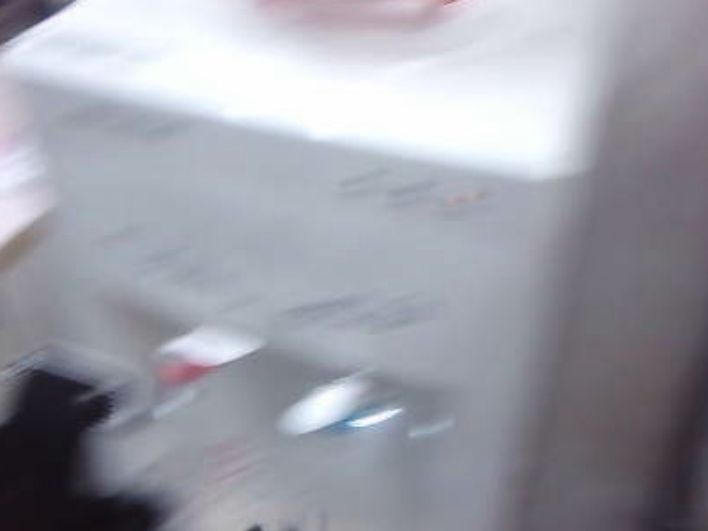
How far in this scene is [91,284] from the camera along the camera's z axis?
49.5 cm

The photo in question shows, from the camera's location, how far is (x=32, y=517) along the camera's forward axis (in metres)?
0.358

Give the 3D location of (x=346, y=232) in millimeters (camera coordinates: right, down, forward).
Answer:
(-4, -16, 398)

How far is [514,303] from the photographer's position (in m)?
0.391

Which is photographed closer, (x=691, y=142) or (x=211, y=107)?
(x=211, y=107)

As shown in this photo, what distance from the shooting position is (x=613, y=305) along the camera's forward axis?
0.735m

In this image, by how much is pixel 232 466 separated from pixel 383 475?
0.130 meters

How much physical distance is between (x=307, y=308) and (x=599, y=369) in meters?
0.441

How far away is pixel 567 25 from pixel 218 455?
0.398 meters

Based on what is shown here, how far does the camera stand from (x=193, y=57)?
416 millimetres

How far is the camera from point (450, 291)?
398mm

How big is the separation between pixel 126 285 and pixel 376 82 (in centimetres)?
19.9

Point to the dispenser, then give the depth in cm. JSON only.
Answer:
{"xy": [351, 94], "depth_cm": 39.0}

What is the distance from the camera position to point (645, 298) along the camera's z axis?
0.719 metres

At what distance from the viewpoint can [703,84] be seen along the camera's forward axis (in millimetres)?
594

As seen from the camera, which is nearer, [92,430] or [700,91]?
[92,430]

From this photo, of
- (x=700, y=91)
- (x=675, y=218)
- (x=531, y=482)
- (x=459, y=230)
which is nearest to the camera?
(x=459, y=230)

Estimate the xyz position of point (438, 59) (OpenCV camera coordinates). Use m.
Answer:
(0.044, -0.108, 0.418)
